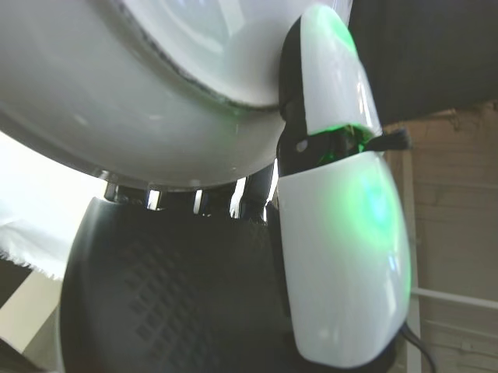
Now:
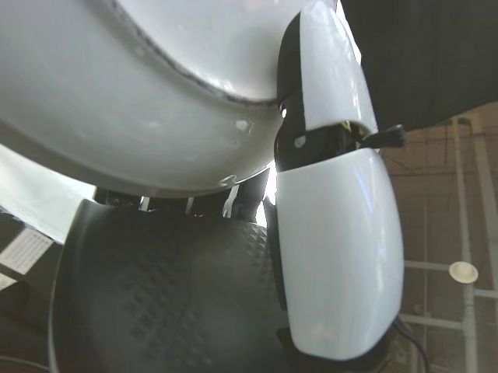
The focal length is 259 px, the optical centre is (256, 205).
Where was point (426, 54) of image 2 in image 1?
[372, 58]
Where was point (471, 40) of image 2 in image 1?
[411, 52]
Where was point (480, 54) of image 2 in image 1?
[416, 67]
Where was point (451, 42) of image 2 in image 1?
[394, 51]
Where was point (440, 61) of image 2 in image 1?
[382, 67]
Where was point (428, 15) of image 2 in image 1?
[377, 20]
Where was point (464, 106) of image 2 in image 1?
[398, 114]
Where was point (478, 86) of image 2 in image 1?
[412, 98]
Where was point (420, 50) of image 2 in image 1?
[367, 53]
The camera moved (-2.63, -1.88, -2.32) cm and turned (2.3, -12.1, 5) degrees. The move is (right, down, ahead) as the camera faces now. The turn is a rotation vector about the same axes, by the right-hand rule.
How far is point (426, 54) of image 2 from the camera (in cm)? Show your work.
Match in image 1: (372, 58)
Lens distortion: too large to triangulate
Depth ≈ 85.9 cm
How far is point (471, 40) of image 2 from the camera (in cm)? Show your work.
Match in image 1: (411, 52)
Lens distortion: too large to triangulate
Depth ≈ 81.9 cm
